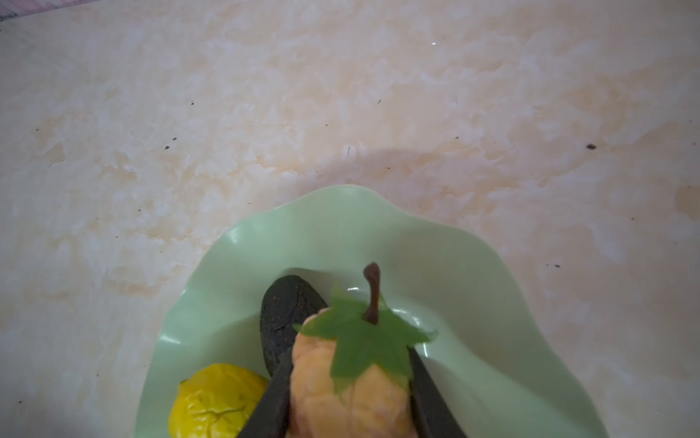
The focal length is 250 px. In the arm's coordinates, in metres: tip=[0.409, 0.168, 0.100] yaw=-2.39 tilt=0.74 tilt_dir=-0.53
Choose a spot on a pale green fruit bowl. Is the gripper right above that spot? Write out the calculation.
Pale green fruit bowl: at (509, 388)
Going straight down, the gripper lands at: (344, 359)
Offset right in the image ≈ 0.070 m
Offset up in the image ≈ -0.022 m
Image right, in the arm's axes = (cos(yaw), sin(yaw)) = (cos(-2.39), sin(-2.39)) = (-0.731, -0.683)
Image up, in the arm's axes = (-sin(yaw), cos(yaw)) = (0.683, -0.731)
Move = offset right * image right + offset up * image up = 0.070 * (-0.731, -0.683) + (-0.022) * (0.683, -0.731) = (-0.066, -0.032) m
Target = tip + move = (0.409, 0.168) + (-0.066, -0.032) = (0.343, 0.136) m
Distance to move = sqrt((-0.066)^2 + (-0.032)^2) = 0.073 m
Lined up (within 0.02 m)? 0.073 >= 0.02, so no
